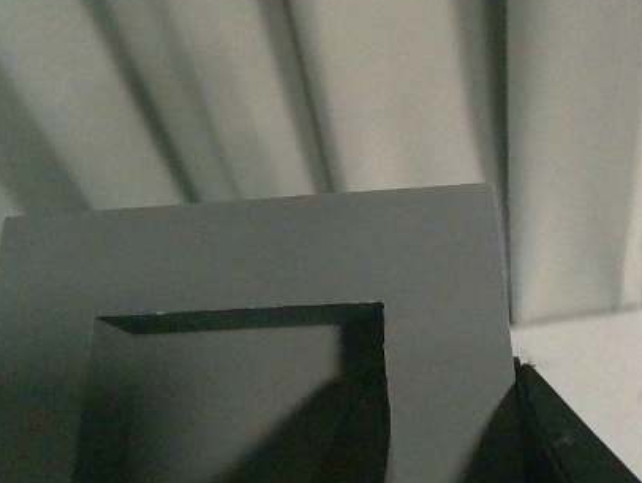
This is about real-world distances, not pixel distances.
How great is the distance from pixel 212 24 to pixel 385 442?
278 mm

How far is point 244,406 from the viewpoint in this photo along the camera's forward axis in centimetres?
10.8

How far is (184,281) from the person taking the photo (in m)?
0.106

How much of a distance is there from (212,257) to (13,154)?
1.213ft

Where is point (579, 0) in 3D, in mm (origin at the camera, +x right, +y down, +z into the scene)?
(127, -119, 300)

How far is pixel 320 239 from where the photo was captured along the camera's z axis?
0.341 ft

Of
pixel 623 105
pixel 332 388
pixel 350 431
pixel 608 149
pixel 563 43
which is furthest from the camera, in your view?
pixel 608 149

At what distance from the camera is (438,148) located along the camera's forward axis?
1.260ft

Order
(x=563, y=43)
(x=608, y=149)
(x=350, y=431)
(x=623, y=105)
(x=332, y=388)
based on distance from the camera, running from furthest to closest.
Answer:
(x=608, y=149)
(x=623, y=105)
(x=563, y=43)
(x=332, y=388)
(x=350, y=431)

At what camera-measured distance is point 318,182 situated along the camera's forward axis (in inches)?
15.77

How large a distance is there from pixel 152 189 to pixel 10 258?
30.4cm

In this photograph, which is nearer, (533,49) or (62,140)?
(533,49)

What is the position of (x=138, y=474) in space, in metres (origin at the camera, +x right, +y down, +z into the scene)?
(-0.031, 0.039, 0.108)

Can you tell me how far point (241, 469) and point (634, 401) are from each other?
383 mm

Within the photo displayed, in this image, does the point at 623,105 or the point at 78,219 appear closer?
the point at 78,219

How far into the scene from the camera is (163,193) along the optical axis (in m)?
0.416

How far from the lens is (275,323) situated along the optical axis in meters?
0.109

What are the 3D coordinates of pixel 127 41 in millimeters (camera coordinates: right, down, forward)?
(-104, -108, 348)

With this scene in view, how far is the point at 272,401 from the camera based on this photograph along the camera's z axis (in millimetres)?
108

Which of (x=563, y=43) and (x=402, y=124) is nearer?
(x=563, y=43)

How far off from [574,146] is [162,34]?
242 millimetres

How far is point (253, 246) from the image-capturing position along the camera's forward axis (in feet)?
0.346
